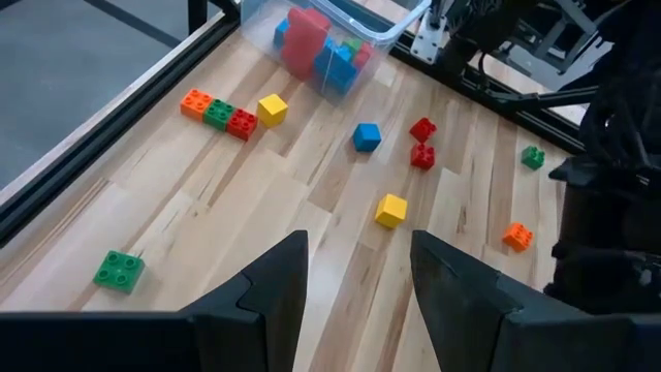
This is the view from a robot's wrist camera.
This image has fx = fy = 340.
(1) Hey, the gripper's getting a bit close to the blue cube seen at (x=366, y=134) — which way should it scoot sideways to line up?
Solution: right
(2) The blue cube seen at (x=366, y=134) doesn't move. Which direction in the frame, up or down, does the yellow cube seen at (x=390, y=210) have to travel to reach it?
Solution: up
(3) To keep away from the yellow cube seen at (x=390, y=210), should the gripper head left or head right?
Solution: left
